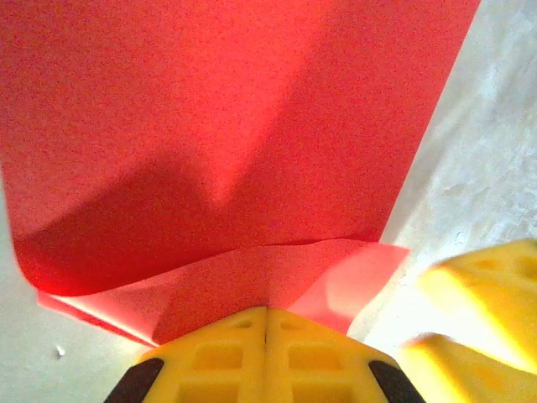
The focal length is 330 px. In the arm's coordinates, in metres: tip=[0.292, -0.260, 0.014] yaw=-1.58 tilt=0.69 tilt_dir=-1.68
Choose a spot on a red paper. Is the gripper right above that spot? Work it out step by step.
Red paper: at (210, 151)
Spot straight below the gripper: (262, 321)
Error right in the picture ≈ -0.012 m
Error up in the picture ≈ 0.054 m
Picture right, in the arm's axes = (cos(yaw), sin(yaw)) = (cos(-1.58), sin(-1.58)) = (-0.009, -1.000)
Picture up, in the arm's axes = (-sin(yaw), cos(yaw)) = (1.000, -0.009)
Move = error right · picture right + error up · picture up = -0.012 · (-0.009, -1.000) + 0.054 · (1.000, -0.009) = (0.054, 0.012) m
Goal = tip + move = (0.292, -0.260) + (0.054, 0.012) = (0.346, -0.248) m
Length of the move = √(0.054² + 0.012²) = 0.055 m
Lined up (within 0.02 m)? 0.055 ≥ 0.02, so no
